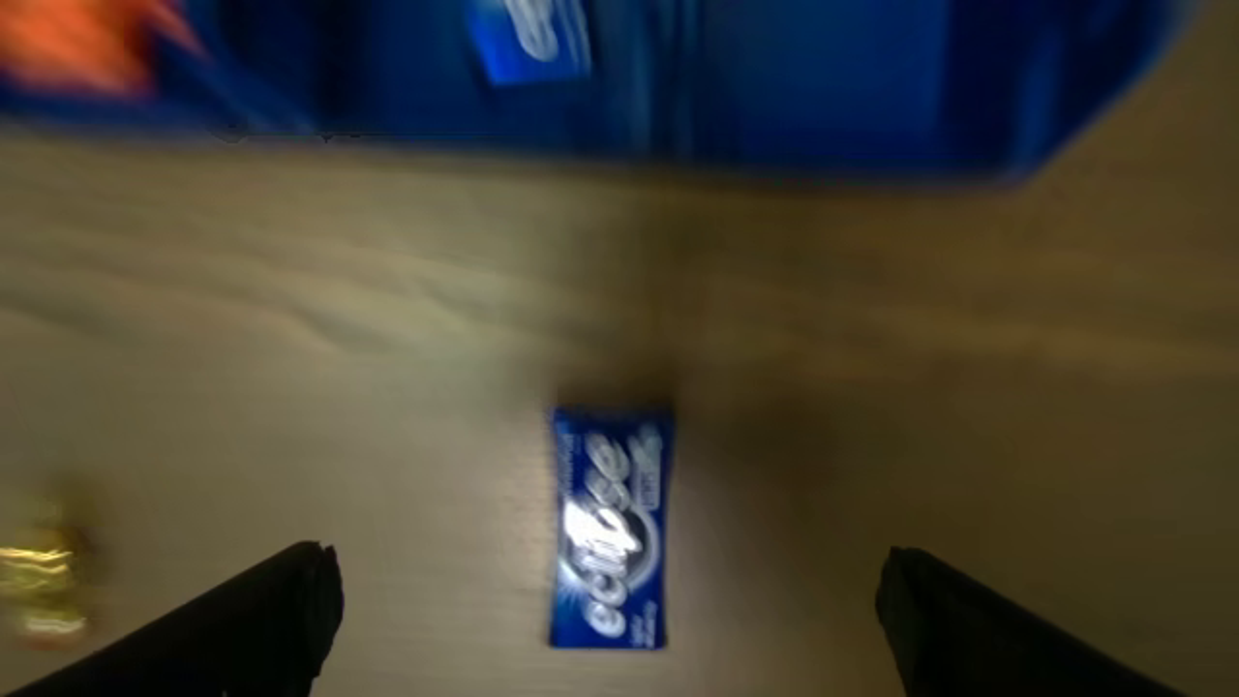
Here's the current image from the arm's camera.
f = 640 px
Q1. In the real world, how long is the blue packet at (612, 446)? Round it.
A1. 3 in.

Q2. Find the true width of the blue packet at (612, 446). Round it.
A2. 1 in.

